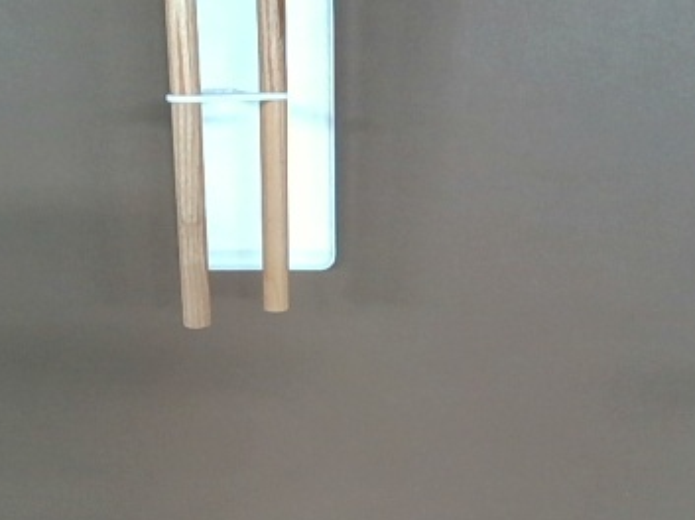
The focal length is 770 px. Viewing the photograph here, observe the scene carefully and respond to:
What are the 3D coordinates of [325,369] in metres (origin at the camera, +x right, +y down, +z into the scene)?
(-0.016, 0.080, 0.550)

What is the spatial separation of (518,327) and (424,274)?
0.079 m

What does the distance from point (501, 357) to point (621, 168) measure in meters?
0.154

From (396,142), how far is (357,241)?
0.071 meters

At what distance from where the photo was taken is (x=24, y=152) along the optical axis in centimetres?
51.7

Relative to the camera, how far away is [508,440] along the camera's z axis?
0.561 metres

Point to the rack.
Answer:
(239, 95)

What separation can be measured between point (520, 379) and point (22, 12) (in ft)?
1.366

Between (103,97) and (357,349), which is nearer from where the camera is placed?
(103,97)

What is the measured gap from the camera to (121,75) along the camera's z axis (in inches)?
19.94

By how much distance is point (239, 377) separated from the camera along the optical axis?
1.807 feet

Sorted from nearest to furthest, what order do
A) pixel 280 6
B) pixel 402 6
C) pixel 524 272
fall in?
pixel 280 6
pixel 402 6
pixel 524 272

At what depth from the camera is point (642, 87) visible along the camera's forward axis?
20.00 inches

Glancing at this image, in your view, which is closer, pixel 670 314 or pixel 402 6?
pixel 402 6

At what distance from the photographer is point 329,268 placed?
0.534 metres

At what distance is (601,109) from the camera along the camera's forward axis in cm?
51.1

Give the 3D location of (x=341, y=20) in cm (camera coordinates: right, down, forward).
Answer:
(-0.4, -15.2, 49.9)

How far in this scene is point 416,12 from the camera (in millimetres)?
498
